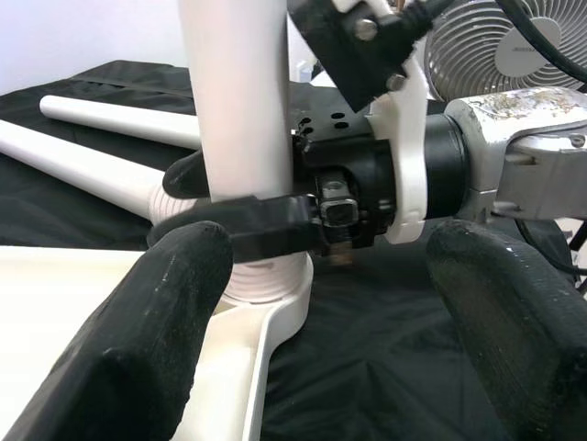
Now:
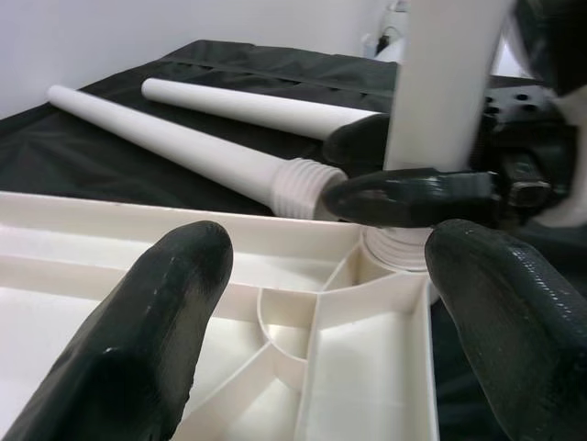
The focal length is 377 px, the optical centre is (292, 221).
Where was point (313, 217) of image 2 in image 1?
hidden
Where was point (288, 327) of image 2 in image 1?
hidden
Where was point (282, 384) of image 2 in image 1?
hidden
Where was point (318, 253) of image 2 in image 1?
hidden
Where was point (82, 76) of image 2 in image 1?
out of view
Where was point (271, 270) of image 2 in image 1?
hidden
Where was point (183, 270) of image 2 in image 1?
on the gripper
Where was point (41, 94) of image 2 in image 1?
out of view
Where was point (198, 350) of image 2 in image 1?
on the gripper
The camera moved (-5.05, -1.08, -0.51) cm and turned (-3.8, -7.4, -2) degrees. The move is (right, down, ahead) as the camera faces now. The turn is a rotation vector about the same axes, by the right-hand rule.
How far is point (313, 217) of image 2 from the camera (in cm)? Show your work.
Match in image 1: hidden, so can't triangulate
Depth by eye: about 24.1 cm
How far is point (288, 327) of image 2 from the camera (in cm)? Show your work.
Match in image 1: hidden, so can't triangulate
Depth by eye: about 19.9 cm
